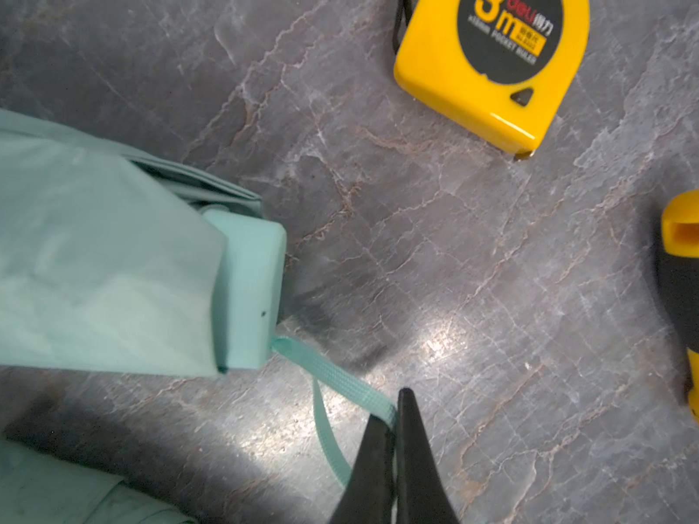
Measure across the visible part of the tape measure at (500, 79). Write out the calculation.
Real size: about 6.0 cm
Edges: (396, 79), (572, 79)
Size in pixels = 572 - 396 = 176 px
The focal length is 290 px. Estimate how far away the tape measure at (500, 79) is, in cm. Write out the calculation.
Depth = focal length * real size / size in pixels = 290 * 6.0 / 176 = 9.9 cm
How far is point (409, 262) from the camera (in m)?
0.129
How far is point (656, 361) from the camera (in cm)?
14.6
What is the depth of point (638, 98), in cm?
13.0
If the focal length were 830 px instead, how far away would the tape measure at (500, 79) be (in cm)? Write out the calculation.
Depth = focal length * real size / size in pixels = 830 * 6.0 / 176 = 28.3 cm
